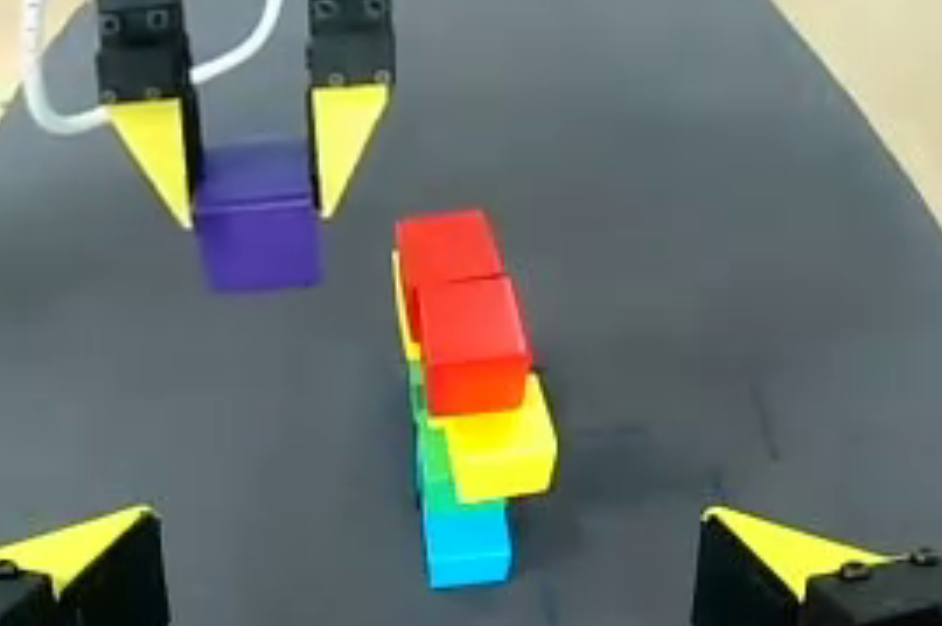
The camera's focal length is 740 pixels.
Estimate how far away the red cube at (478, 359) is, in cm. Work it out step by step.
Real size ~ 3.9 cm
Edge pixels: (478, 281), (478, 410)
Apparent size = 410 - 281 = 129 px
Distance = focal length * real size / apparent size = 740 * 3.9 / 129 = 22.4 cm
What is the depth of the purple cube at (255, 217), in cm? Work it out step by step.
Real size ~ 3.9 cm
Edge pixels: (247, 141), (263, 287)
Apparent size = sqrt((263 - 247)**2 + (287 - 141)**2) = 147 px
Distance = focal length * real size / apparent size = 740 * 3.9 / 147 = 19.6 cm
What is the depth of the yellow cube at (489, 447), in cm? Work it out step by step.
Real size ~ 3.2 cm
Edge pixels: (449, 459), (550, 430)
Apparent size = sqrt((550 - 449)**2 + (459 - 430)**2) = 105 px
Distance = focal length * real size / apparent size = 740 * 3.2 / 105 = 22.6 cm
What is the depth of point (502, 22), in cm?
59.2
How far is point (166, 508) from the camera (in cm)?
29.4
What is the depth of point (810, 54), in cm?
57.0
